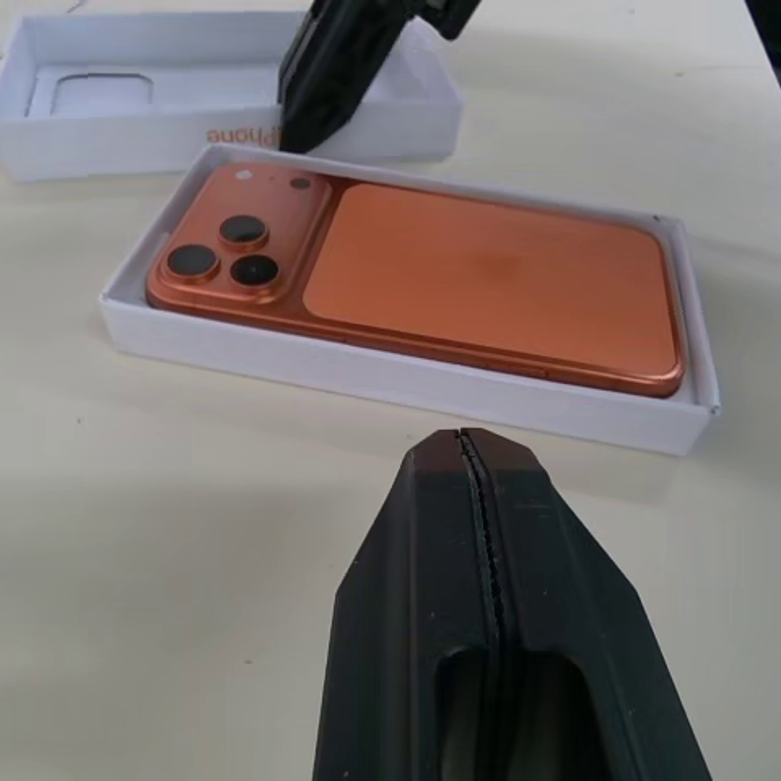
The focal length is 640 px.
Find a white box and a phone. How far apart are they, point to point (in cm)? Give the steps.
White box: pixel (619, 418), depth ≈ 17.9 cm
Phone: pixel (524, 292), depth ≈ 19.0 cm
Offset across the image ≈ 4.4 cm
Depth offset = 19.0 - 17.9 = 1.1 cm
Distance = √(offset across the image² + depth offset²) = √(4.4² + 1.1²) = 4.5 cm
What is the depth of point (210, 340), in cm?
18.2
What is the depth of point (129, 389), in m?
0.187
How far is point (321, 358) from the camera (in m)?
0.180
